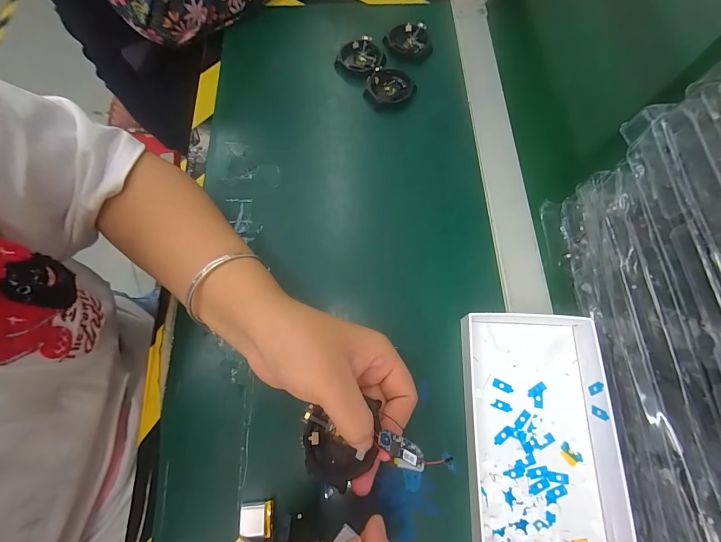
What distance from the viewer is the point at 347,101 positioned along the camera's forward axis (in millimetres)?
359

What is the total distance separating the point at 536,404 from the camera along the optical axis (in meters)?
0.26

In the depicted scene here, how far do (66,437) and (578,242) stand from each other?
0.44 m

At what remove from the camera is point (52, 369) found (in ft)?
0.69

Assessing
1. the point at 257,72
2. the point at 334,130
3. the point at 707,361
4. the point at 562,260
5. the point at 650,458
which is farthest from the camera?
the point at 257,72

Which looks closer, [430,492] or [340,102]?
[430,492]

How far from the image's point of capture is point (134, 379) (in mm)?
300

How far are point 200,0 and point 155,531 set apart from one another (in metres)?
0.50

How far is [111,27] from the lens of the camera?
455 millimetres

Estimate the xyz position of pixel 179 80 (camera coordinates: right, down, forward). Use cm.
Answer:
(-29.2, -30.8, 52.2)

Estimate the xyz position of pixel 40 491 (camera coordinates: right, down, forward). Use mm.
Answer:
(-206, 142, 208)

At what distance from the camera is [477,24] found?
1.340 feet

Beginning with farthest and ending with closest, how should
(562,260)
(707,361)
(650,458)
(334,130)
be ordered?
1. (334,130)
2. (562,260)
3. (650,458)
4. (707,361)

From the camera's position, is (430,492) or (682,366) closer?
(682,366)

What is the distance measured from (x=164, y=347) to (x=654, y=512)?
0.38 m

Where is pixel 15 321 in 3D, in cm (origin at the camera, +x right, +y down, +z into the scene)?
(-19.8, 2.9, 18.5)

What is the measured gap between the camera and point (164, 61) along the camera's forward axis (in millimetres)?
491

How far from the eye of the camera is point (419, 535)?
23.1 cm

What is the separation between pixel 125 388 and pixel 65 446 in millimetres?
68

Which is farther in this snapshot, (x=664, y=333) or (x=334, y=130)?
(x=334, y=130)

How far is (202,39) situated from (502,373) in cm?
49.1

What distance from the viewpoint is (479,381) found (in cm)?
26.3

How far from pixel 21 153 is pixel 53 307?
0.309 feet
